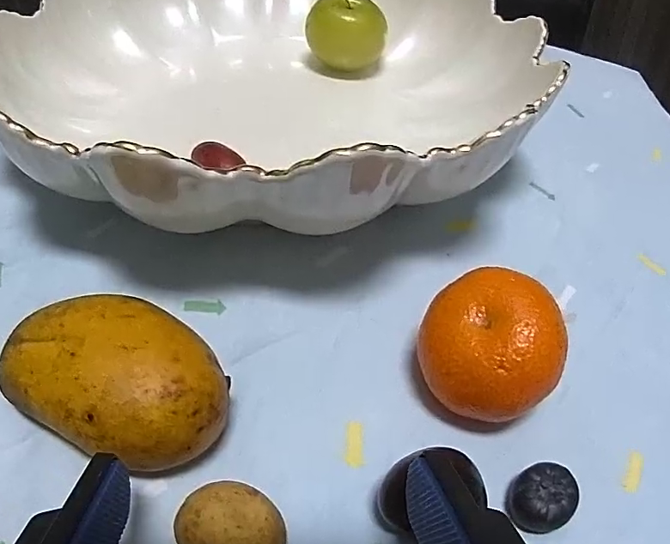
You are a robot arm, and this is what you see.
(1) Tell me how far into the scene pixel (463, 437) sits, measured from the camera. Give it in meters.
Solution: 0.155
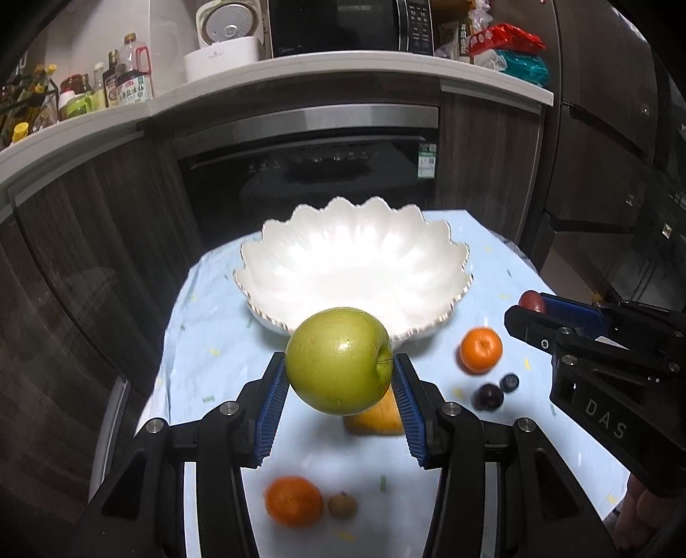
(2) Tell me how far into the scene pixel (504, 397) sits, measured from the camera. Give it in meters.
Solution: 0.214
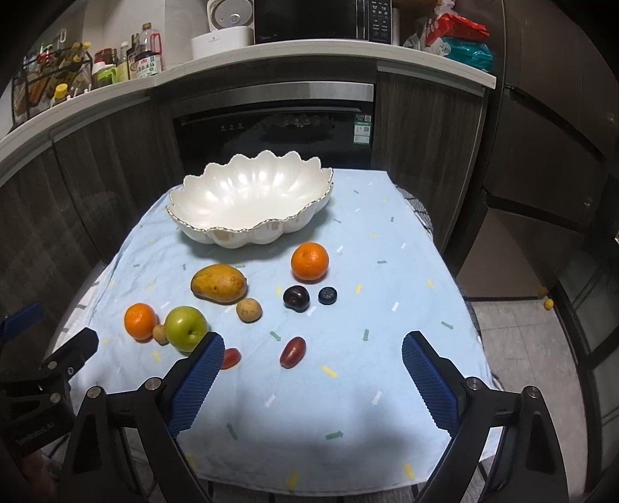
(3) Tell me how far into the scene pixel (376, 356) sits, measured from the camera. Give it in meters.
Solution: 0.218
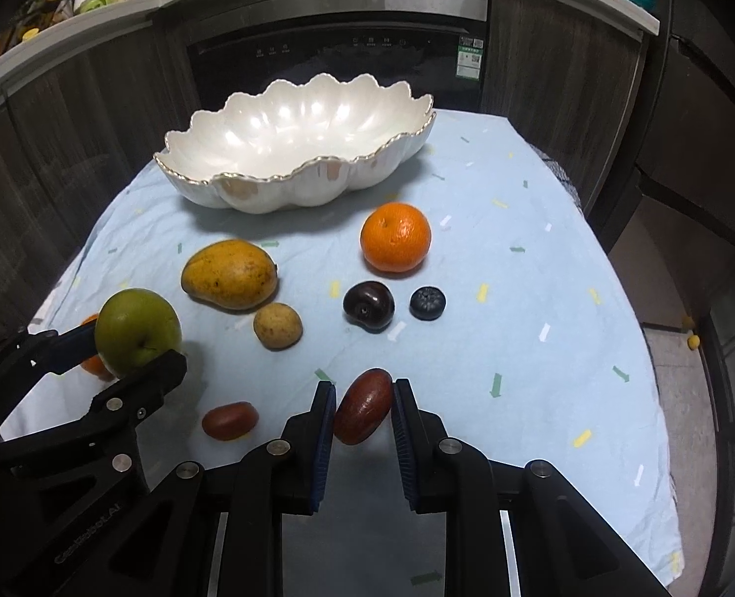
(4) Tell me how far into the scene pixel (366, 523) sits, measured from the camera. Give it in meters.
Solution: 0.112
